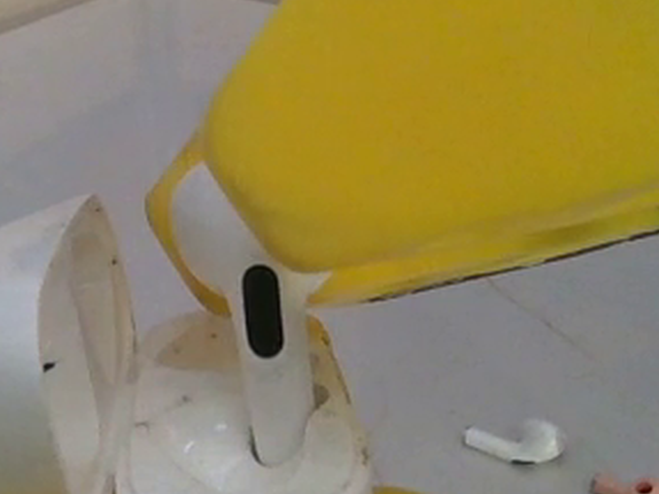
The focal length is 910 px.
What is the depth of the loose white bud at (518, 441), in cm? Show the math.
Real span ≈ 3.2 cm
Edge pixels: (464, 441), (563, 441)
Span in the image = 563 - 464 = 99 px
Distance = focal length · real span / span in the image = 910 · 3.2 / 99 = 29.4 cm
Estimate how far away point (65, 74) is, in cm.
61.5
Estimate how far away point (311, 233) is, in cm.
6.3
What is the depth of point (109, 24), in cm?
71.0
